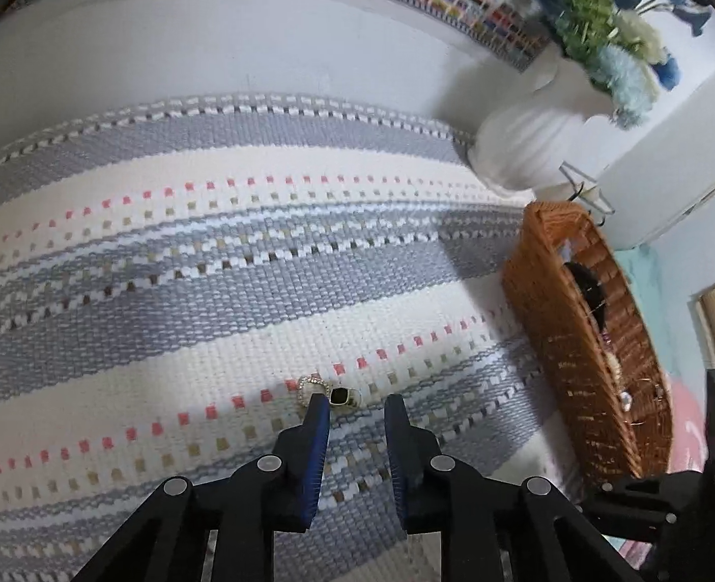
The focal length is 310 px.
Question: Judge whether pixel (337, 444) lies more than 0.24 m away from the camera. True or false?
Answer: false

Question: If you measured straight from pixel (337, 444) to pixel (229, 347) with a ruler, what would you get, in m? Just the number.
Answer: 0.066

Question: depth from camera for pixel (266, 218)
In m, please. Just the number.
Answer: 0.172

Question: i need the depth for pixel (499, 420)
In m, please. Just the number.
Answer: 0.173

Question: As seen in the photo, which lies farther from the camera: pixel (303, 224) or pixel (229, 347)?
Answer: pixel (303, 224)

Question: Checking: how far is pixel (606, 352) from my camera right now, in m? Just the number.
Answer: 0.150

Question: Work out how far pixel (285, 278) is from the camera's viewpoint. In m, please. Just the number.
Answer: 0.161

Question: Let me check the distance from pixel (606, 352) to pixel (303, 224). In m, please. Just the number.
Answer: 0.206

